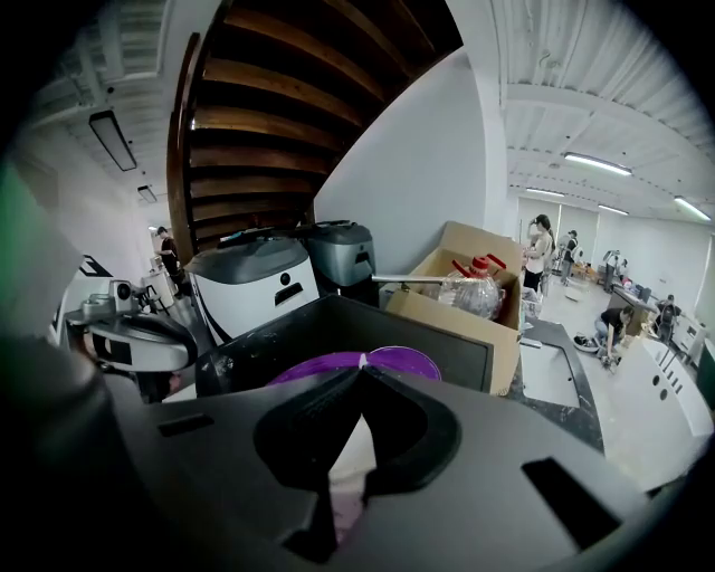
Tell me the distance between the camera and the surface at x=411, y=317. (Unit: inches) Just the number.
25
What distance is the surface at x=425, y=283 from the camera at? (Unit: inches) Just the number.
30
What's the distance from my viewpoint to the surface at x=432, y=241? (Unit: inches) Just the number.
49
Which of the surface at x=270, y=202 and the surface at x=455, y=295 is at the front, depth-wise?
surface at x=455, y=295
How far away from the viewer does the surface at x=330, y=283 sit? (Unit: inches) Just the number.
46
